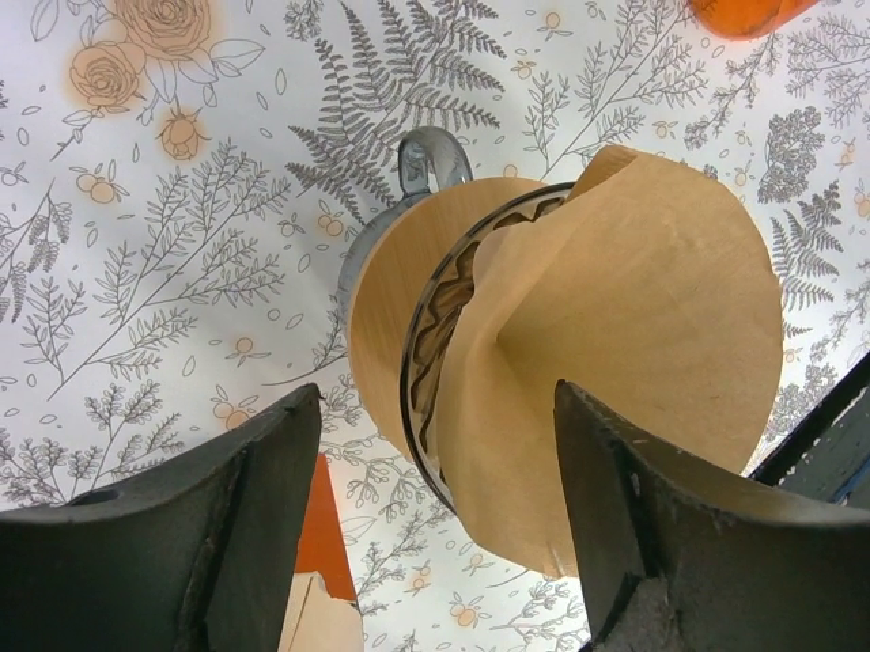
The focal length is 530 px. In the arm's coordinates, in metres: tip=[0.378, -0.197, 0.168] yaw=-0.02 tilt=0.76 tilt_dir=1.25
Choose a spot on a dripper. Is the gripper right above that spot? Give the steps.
Dripper: at (385, 306)
Where the gripper would land: (435, 397)
Gap right in the image ≈ -0.005 m
Gap up in the image ≈ 0.021 m
Image right, in the arm's axes = (cos(yaw), sin(yaw)) = (cos(-0.02), sin(-0.02)) = (1.000, -0.020)
Image up, in the arm's axes = (-sin(yaw), cos(yaw)) = (0.020, 1.000)
Move = gap right × image right + gap up × image up = -0.005 × (1.000, -0.020) + 0.021 × (0.020, 1.000) = (-0.005, 0.021) m
Goal = tip + move = (0.378, -0.197) + (-0.005, 0.021) = (0.373, -0.176) m
Length of the move = √((-0.005)² + 0.021²) = 0.022 m
Lined up (within 0.02 m)? 0.022 ≥ 0.02, so no
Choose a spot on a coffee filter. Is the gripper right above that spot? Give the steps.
Coffee filter: at (639, 340)
Where the gripper would land: (435, 397)
Gap right in the image ≈ 0.071 m
Gap up in the image ≈ 0.011 m
Image right, in the arm's axes = (cos(yaw), sin(yaw)) = (cos(-0.02), sin(-0.02)) = (1.000, -0.020)
Image up, in the arm's axes = (-sin(yaw), cos(yaw)) = (0.020, 1.000)
Move = gap right × image right + gap up × image up = 0.071 × (1.000, -0.020) + 0.011 × (0.020, 1.000) = (0.071, 0.010) m
Goal = tip + move = (0.378, -0.197) + (0.071, 0.010) = (0.449, -0.187) m
Length of the move = √(0.071² + 0.010²) = 0.072 m
Lined up (within 0.02 m)? 0.072 ≥ 0.02, so no
